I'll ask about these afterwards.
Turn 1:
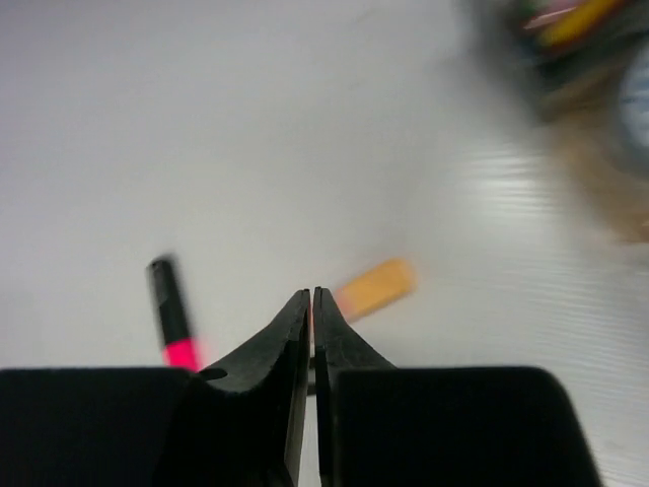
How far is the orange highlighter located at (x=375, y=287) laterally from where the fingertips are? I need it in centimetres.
Right by 3.6 cm

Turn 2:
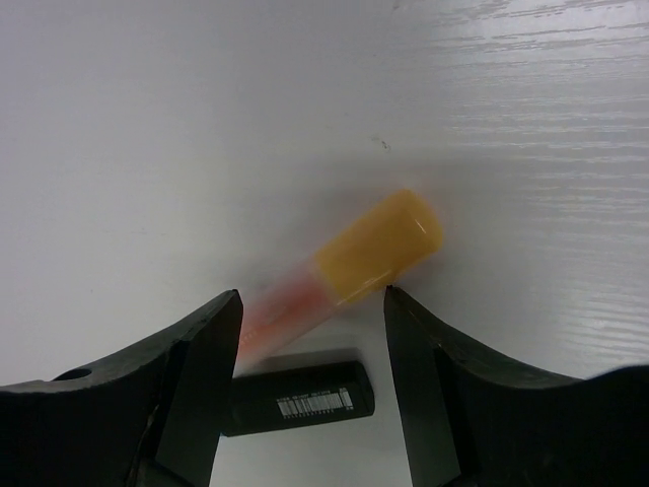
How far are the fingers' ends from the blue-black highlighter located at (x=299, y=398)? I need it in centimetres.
4.5 cm

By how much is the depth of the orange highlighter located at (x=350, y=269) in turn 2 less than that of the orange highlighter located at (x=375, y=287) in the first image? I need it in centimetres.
10.8 cm

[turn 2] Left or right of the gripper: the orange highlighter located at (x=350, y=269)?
Right

